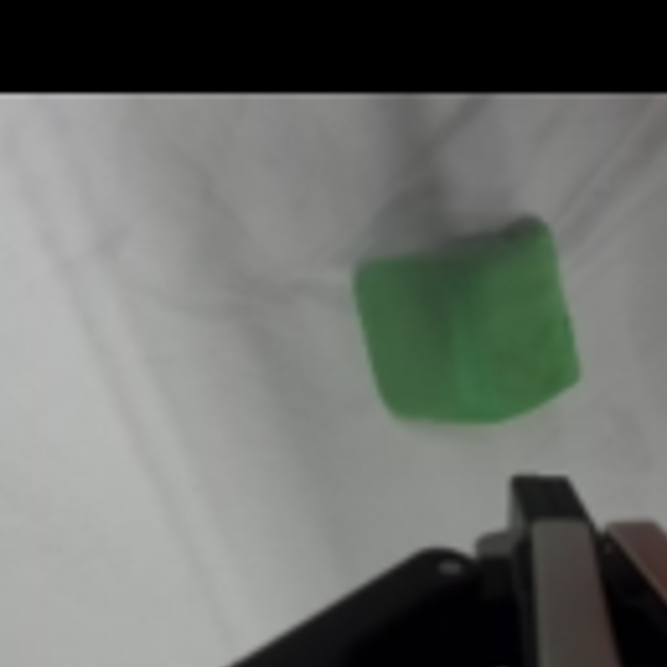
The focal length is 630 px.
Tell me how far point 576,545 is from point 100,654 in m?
0.369

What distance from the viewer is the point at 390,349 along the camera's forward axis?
12.02 inches

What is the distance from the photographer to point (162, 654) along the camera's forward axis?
0.375 m

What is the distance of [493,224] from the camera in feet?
1.011

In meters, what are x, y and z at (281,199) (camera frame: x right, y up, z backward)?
(-0.023, 0.063, -0.316)

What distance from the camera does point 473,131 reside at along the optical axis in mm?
301

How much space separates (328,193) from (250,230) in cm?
4.1

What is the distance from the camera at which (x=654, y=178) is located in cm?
29.6

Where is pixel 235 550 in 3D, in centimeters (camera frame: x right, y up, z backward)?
(-5.6, -12.5, -35.6)

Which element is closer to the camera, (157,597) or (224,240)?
(224,240)

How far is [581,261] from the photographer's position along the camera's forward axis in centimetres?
30.7

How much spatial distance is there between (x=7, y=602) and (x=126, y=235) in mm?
229

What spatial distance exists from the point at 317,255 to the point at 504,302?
9.6cm

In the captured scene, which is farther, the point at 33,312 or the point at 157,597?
the point at 157,597

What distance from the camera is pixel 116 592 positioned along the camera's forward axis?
14.50 inches

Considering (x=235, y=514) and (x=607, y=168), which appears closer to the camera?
(x=607, y=168)

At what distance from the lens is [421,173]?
307 millimetres

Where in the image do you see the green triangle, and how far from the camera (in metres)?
(467, 323), 0.272 metres
